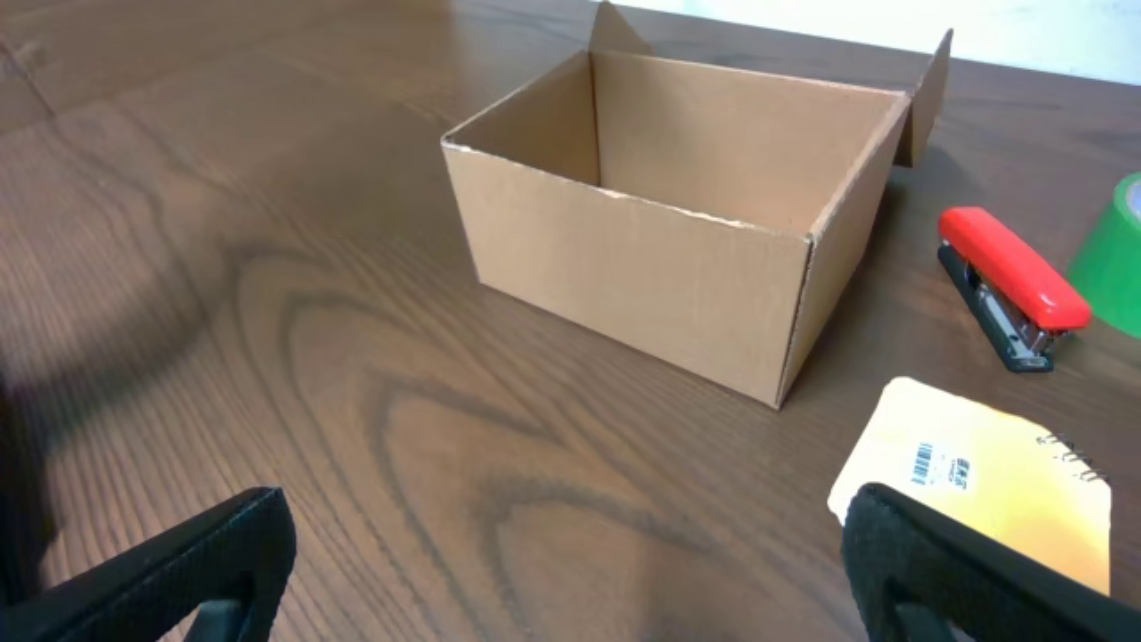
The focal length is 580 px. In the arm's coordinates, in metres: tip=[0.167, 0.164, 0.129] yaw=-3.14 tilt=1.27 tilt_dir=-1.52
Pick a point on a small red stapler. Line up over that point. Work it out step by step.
Small red stapler: pixel (1024, 302)
Where the gripper would land: below the image
Offset right in the image ≈ 0.194 m
Offset up in the image ≈ 0.154 m
Image right, in the arm's axes = (cos(yaw), sin(yaw)) = (cos(-3.14), sin(-3.14)) = (-1.000, -0.002)
Image up, in the arm's axes = (-sin(yaw), cos(yaw)) = (0.002, -1.000)
Move = offset right × image right + offset up × image up = 0.194 × (-1.000, -0.002) + 0.154 × (0.002, -1.000) = (-0.194, -0.154) m
Goal = tip + move = (0.167, 0.164) + (-0.194, -0.154) = (-0.027, 0.010) m
Length of the move = √((-0.194)² + (-0.154)²) = 0.248 m
Lined up to begin with (within 0.02 m)? 0.248 ≥ 0.02, so no
